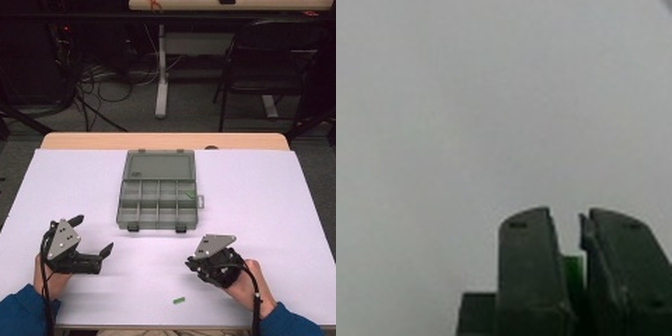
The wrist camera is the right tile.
I want to know how far the surface at (363, 118) is from the camera.
Answer:
approx. 16.1 centimetres
Quick one: depth of the surface at (343, 288)?
Answer:
approx. 13.8 centimetres
From this vantage point, how far off is the surface at (533, 197)?
Answer:
approx. 15.2 centimetres
Which is farther away in this picture, the surface at (650, 214) or the surface at (576, 7)?
Answer:
the surface at (576, 7)
What's the depth to the surface at (488, 149)?
Answer:
approx. 15.8 centimetres
How far into the scene is the surface at (488, 214), counting from the camera?
Answer:
approx. 14.9 centimetres
